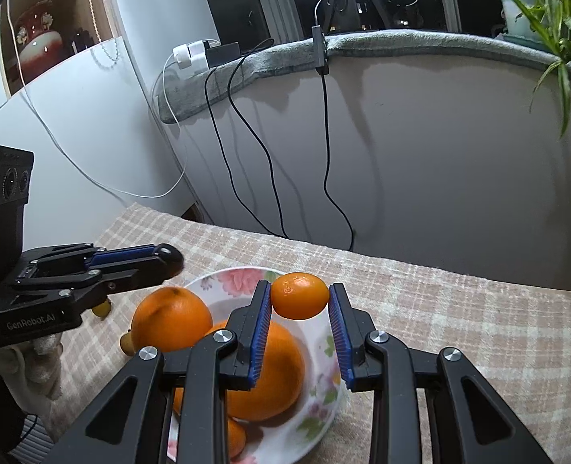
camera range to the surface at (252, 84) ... 13.4 inches
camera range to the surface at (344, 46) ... 9.0 inches
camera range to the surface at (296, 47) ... 10.4 inches
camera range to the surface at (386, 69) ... 9.3 inches
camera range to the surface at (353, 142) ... 13.3 inches
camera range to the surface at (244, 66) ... 12.4 inches
